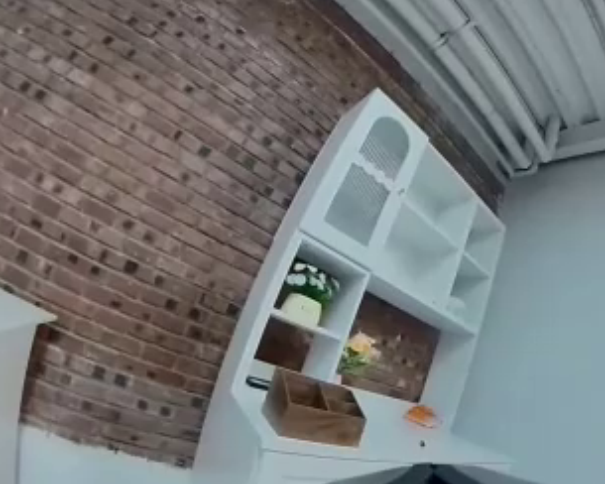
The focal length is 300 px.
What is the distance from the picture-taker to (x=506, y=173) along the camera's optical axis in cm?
198.5

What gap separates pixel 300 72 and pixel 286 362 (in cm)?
126.2

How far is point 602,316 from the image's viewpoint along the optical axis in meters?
0.907

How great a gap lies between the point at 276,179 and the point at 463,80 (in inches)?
45.39

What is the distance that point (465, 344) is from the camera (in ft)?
4.126

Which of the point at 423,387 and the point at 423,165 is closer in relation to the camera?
the point at 423,165

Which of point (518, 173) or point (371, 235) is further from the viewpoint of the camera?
point (518, 173)

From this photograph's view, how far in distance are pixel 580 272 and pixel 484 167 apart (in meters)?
1.076

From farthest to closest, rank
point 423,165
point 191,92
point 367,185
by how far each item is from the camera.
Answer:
point 423,165 → point 191,92 → point 367,185

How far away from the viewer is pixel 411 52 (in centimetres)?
154.1

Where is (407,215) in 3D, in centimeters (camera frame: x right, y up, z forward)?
(42.1, 12.3, 121.3)

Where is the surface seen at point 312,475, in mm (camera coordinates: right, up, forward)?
(-17, -452, 500)

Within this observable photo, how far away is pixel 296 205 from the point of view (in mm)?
1143

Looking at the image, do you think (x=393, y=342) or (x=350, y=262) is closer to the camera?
(x=350, y=262)

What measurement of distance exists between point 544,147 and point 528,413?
1.617 metres

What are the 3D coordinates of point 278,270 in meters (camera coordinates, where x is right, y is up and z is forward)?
(-0.071, -0.083, 0.930)

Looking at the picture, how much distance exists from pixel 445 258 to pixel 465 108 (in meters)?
1.020

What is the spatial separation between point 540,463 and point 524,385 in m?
0.407

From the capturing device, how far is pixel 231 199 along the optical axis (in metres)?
1.221

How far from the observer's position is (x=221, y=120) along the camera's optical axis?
1242mm

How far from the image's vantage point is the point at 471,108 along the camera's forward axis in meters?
1.648

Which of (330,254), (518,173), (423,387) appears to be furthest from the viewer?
(518,173)

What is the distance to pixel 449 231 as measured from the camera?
1374mm
